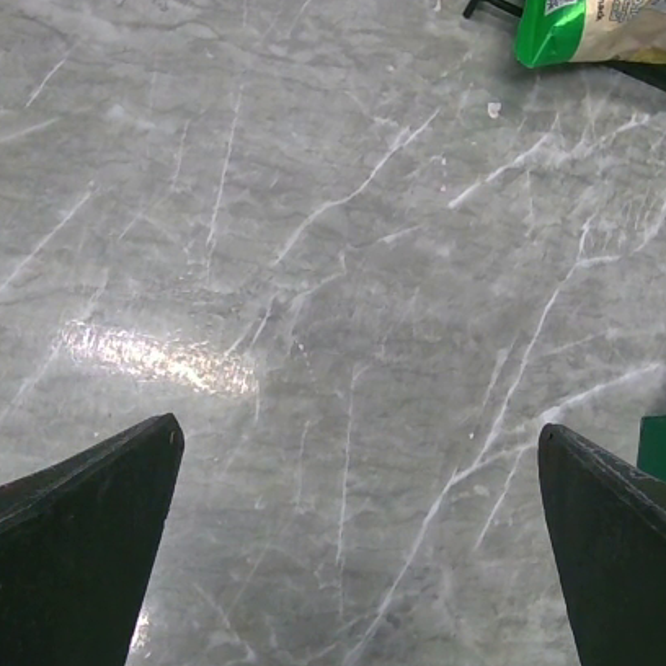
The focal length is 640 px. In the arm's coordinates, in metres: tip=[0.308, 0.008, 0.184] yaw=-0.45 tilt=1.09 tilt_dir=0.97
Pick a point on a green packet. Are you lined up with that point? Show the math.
Green packet: pixel (650, 12)
Going straight down, the gripper lands at: (273, 456)
Gap right in the picture: about 0.169 m
Gap up in the picture: about 0.222 m
Picture right, in the arm's axes = (cos(yaw), sin(yaw)) = (cos(-0.45), sin(-0.45)) = (0.900, -0.435)
Picture up, in the arm's axes = (-sin(yaw), cos(yaw)) = (0.435, 0.900)
Move = gap right * picture right + gap up * picture up = 0.169 * (0.900, -0.435) + 0.222 * (0.435, 0.900) = (0.249, 0.126) m
Target = tip + move = (0.308, 0.008) + (0.249, 0.126) = (0.557, 0.134) m
Length of the move = sqrt(0.249^2 + 0.126^2) = 0.279 m
Lined up (within 0.02 m)? 0.279 >= 0.02, so no
